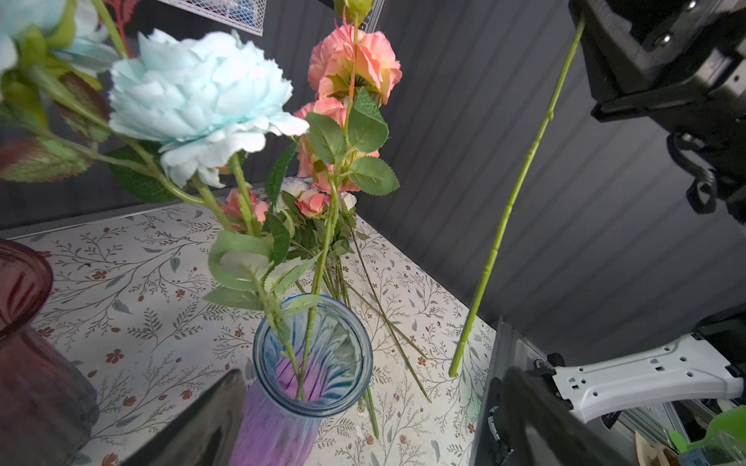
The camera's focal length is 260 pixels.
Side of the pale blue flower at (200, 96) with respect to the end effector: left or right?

left

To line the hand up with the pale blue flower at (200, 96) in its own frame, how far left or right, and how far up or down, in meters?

left by 0.065 meters, up by 0.087 meters

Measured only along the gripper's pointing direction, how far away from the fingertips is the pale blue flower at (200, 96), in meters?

0.051 meters

